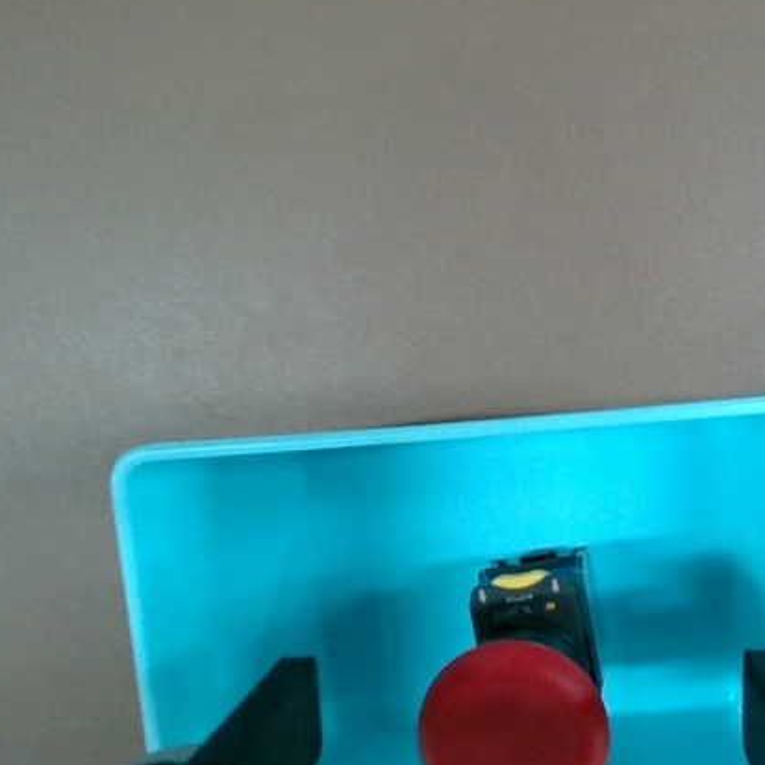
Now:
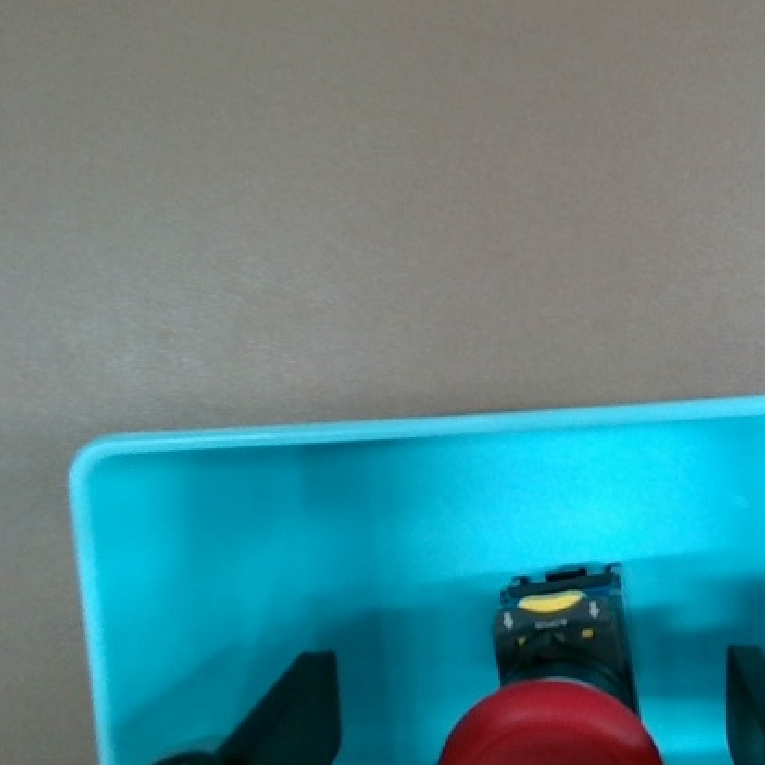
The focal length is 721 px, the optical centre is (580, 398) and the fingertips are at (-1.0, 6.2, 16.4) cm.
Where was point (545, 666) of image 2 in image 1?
[511, 631]
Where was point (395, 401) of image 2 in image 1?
[385, 407]
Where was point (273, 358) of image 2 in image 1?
[276, 371]
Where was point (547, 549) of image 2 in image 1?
[521, 536]
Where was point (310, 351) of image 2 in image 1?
[309, 364]
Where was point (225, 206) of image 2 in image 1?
[229, 236]
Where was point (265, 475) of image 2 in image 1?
[273, 475]
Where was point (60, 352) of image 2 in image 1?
[87, 369]
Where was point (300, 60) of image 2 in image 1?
[293, 105]
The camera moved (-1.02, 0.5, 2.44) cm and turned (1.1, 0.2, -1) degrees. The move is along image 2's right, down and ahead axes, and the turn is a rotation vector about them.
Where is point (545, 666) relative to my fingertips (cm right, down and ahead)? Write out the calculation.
Match in image 1: (511, 631)
Lens distortion: small
With the camera's turn undone = (511, 631) rotated by (-1.1, -0.2, 1) degrees = (504, 645)
Shift in x = 504 − 545 = -41 px
Pixels from centre = 504 − 580 = -76 px
Depth = (focal length × move right − pixels from centre × move ahead) / shift = (721 × (-1.02) − (-76) × 2.44) / (-41) = (-735.42 − (-185.44)) / (-41) = -549.98 / (-41) = 13.4 cm
Right of the camera = (x − centre x) × depth / focal length = (545 − 580) × 13.4 / 721 = -0.7 cm
Down from the camera = (y − centre y) × depth / focal length = (666 − 398) × 13.4 / 721 = 5.0 cm
From the fingertips = (right, down, depth) − fingertips = (-0.7, 5.0, 13.4) − (-1.0, 6.2, 16.4) = (0.3, -1.2, -3.0) cm
Between the fingers? maybe
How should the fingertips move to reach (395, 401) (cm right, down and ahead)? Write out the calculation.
Match in image 1: (385, 407)
Lens distortion: small
With the camera's turn undone = (385, 407) rotated by (-1.1, -0.2, 1) degrees = (382, 417)
Shift in y = 417 − 401 = 16 px
Pixels from centre = 417 − 398 = 19 px
Depth = (focal length × move down − pixels from centre × move ahead) / shift = (721 × 0.5 − 19 × 2.44) / 16 = (360.5 − 46.36) / 16 = 314.14 / 16 = 19.6 cm
Right of the camera = (x − centre x) × depth / focal length = (395 − 580) × 19.6 / 721 = -5.0 cm
Down from the camera = (y − centre y) × depth / focal length = (401 − 398) × 19.6 / 721 = 0.1 cm
From the fingertips = (right, down, depth) − fingertips = (-5.0, 0.1, 19.6) − (-1.0, 6.2, 16.4) = (-4.0, -6.1, 3.2) cm
Between the fingers? no
